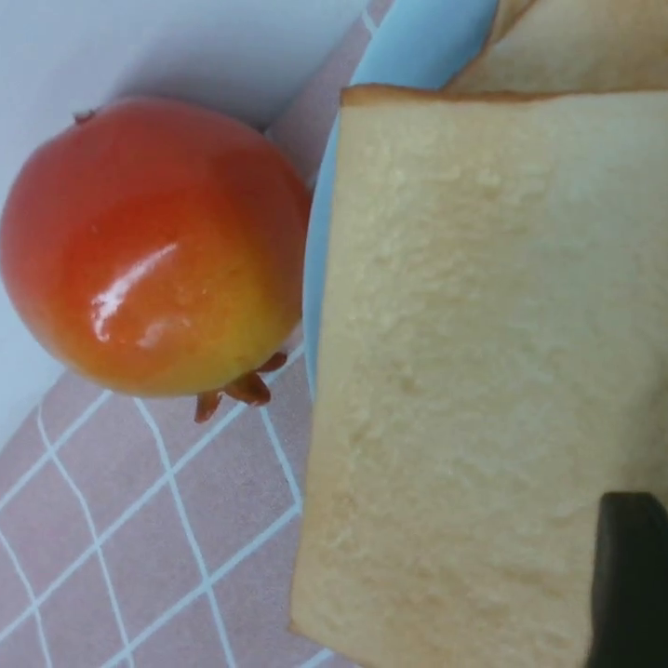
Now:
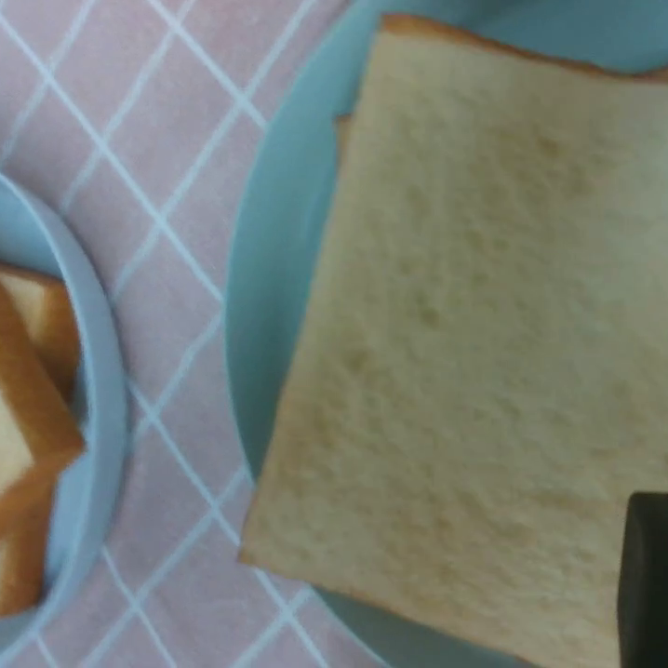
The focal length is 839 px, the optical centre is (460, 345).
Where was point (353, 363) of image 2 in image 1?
moved
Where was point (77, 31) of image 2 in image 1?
out of view
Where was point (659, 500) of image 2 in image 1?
on the gripper
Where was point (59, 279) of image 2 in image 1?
out of view
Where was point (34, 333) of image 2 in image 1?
out of view
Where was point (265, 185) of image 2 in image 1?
out of view
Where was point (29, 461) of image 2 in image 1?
out of view
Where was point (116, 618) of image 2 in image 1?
out of view
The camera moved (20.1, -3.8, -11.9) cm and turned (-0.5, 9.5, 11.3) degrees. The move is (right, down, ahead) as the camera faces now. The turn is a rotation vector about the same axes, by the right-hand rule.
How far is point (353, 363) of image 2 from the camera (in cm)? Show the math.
In image 1: it moved, so can't triangulate
Estimated depth: about 17.7 cm
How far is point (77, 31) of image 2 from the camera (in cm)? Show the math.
In image 1: out of view, so can't triangulate
Estimated depth: about 29.3 cm
